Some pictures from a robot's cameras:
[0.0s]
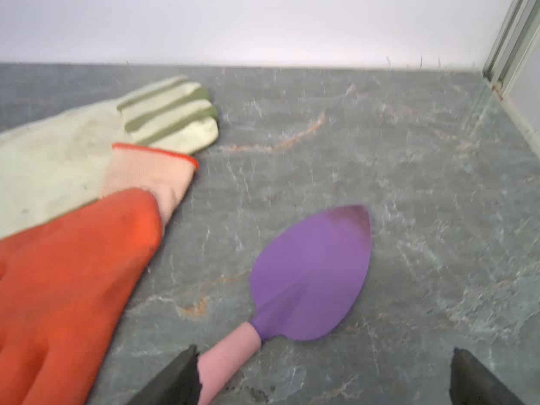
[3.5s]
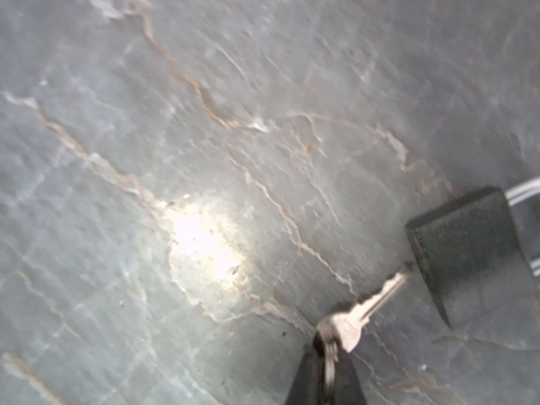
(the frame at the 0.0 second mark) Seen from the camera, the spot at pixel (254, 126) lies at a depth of 12.5 in.
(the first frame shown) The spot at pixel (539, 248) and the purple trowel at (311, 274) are 7.2 in apart.
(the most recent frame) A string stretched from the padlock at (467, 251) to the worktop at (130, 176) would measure 4.1 in.
